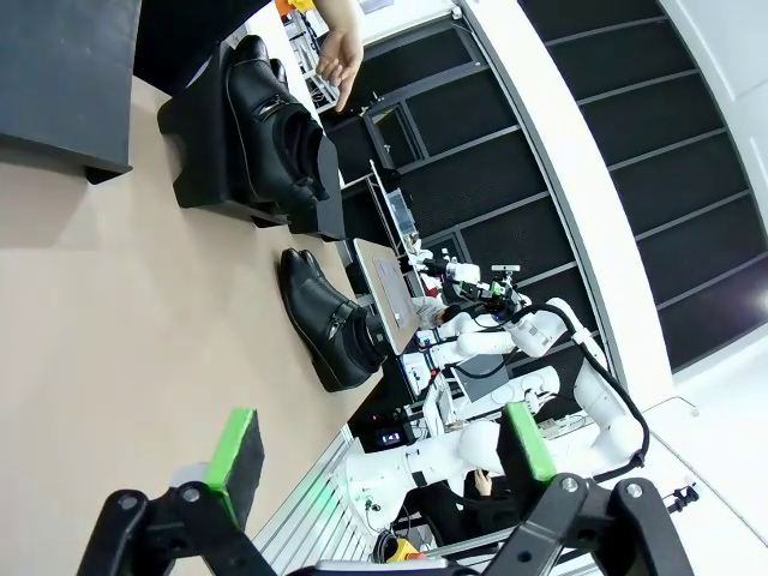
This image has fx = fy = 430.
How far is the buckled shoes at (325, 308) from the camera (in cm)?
76.2
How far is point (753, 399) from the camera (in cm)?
312.7
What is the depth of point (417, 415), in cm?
226.7
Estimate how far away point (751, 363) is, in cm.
354.7
